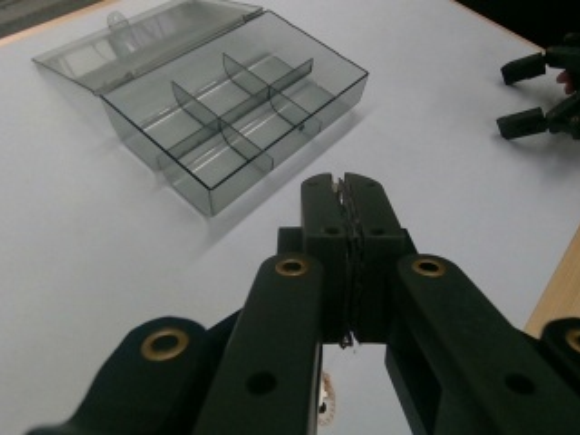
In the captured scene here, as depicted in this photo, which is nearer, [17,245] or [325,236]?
[325,236]

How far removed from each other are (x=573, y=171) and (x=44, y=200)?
462 mm

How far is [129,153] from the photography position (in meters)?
0.330

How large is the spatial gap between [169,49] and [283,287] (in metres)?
0.385

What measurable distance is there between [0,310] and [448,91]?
428 millimetres

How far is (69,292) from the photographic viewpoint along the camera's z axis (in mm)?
262

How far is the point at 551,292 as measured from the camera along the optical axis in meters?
0.301

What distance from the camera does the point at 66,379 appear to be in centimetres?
23.3

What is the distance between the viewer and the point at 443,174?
1.140 ft

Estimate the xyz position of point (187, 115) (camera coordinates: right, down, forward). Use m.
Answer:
(-0.090, -0.091, 0.354)

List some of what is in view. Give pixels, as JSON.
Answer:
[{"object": "clear compartment box", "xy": [227, 109]}]

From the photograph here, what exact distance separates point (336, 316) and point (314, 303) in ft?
0.076

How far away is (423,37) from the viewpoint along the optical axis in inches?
18.17

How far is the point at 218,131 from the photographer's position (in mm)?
340

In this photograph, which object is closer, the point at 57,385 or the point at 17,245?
the point at 57,385

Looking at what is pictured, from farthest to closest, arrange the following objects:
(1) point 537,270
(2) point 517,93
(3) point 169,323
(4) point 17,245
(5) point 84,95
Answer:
1. (2) point 517,93
2. (5) point 84,95
3. (1) point 537,270
4. (4) point 17,245
5. (3) point 169,323

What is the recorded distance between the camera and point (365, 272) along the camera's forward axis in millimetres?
86

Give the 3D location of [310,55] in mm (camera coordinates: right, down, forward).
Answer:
(20, -154, 373)
